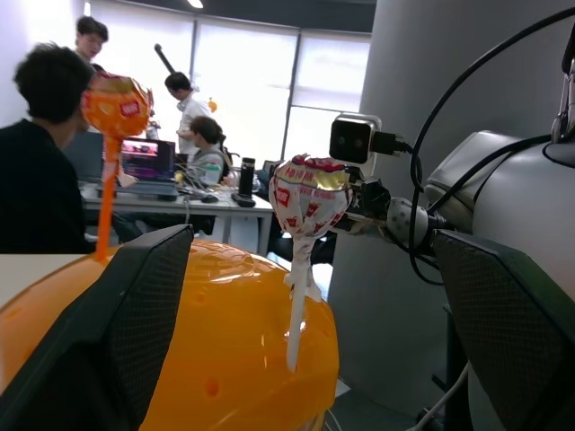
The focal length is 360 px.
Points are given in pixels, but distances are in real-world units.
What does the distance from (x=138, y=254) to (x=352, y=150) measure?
1.005 ft

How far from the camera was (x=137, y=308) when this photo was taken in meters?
0.067

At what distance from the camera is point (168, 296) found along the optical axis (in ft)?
0.273

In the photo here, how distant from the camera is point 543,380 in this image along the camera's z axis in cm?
6.2

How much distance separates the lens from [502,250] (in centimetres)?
7.7

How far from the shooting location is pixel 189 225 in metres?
0.110

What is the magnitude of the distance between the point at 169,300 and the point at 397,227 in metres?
0.358

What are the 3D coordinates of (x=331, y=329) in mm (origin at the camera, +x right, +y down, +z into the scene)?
(23, 58, 180)

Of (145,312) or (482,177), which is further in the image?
(482,177)

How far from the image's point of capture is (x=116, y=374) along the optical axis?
60 mm

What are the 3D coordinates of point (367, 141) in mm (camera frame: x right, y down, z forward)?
(79, -73, 345)

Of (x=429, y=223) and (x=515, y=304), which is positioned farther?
(x=429, y=223)

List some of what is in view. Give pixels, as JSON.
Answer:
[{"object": "broad grey column", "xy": [423, 89]}, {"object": "lit monitor", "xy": [145, 161]}, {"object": "dark bottle", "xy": [243, 180]}, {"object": "long desk", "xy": [180, 202]}]

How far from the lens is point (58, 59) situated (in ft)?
3.010

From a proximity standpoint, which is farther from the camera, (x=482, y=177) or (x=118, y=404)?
(x=482, y=177)

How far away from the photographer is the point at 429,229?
0.397m

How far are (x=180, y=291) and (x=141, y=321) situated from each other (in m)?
0.026

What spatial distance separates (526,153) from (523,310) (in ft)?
1.005
